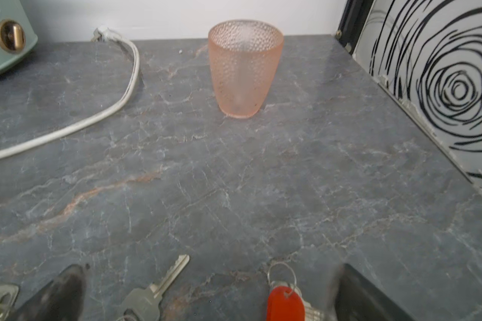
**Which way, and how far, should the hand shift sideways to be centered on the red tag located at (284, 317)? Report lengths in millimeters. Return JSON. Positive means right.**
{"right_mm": 43}

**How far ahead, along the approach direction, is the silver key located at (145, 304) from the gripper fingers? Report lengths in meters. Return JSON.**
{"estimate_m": 0.032}

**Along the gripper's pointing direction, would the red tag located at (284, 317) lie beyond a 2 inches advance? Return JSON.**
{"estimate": false}

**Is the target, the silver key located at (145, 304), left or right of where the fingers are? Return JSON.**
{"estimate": "left"}

